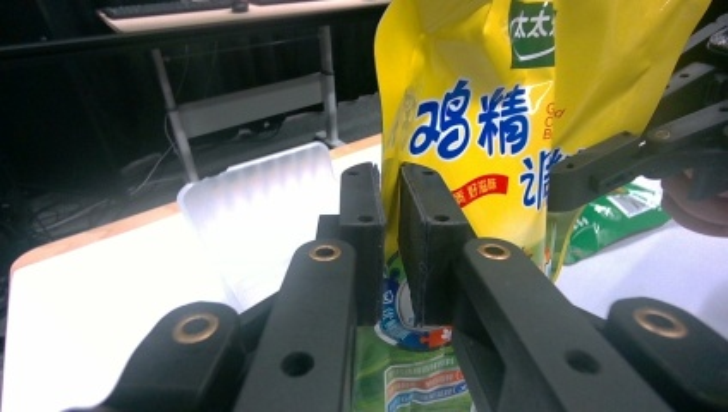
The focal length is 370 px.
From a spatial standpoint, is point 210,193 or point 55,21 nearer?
point 210,193

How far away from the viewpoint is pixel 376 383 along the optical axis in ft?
0.39

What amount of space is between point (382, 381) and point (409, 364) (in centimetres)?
1.0

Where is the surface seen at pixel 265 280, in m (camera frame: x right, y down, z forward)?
(-0.080, 0.060, 0.303)

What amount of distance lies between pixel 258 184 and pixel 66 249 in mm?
219

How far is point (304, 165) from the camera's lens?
0.31 meters

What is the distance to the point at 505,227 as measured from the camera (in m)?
0.13

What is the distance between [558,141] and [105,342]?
1.007ft

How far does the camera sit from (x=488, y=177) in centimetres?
12.6

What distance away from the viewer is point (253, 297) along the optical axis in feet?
0.94

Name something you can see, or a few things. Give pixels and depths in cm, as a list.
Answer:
- pouch (481,129): 12.2 cm

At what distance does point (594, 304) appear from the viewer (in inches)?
11.02

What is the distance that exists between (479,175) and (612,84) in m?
0.07

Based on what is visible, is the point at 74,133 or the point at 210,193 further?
the point at 74,133

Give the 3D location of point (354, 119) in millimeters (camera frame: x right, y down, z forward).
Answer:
(-61, -549, 2352)

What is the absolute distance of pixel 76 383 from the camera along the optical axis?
23.4 centimetres

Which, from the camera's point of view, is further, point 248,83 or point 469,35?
point 248,83

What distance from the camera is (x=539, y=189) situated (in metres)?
0.14
